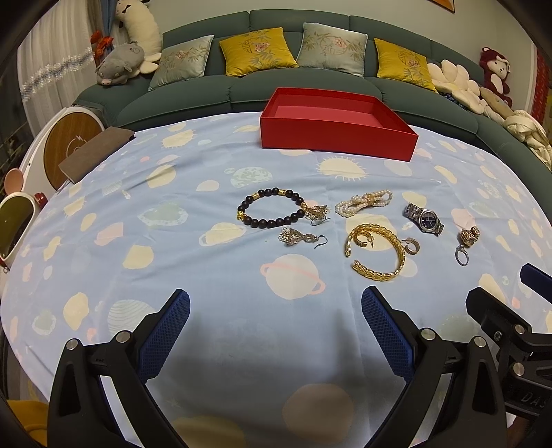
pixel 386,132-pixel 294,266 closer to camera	Pixel 294,266
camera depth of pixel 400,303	14cm
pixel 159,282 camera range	16cm
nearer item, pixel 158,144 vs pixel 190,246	Pixel 190,246
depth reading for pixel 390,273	16cm
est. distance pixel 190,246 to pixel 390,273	18cm
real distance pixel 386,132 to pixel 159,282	33cm
